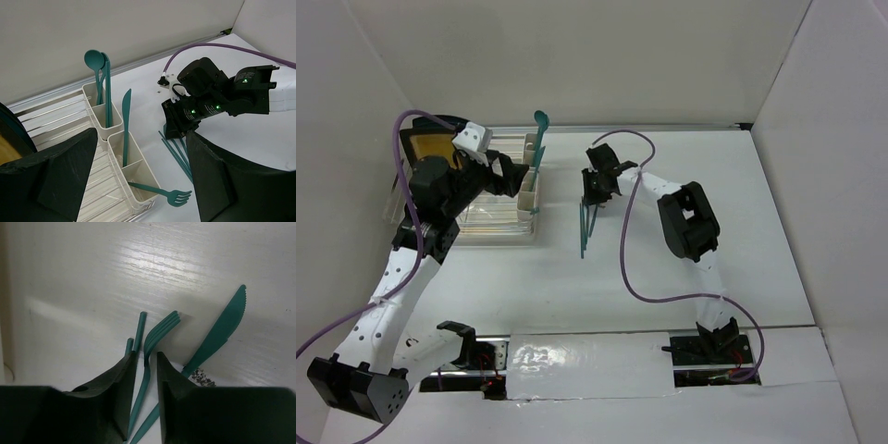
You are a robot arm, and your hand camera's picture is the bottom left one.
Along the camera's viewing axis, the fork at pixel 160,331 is 6 in out.
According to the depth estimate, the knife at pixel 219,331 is 5 in from the camera.
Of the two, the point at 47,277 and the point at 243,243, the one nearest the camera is the point at 243,243.
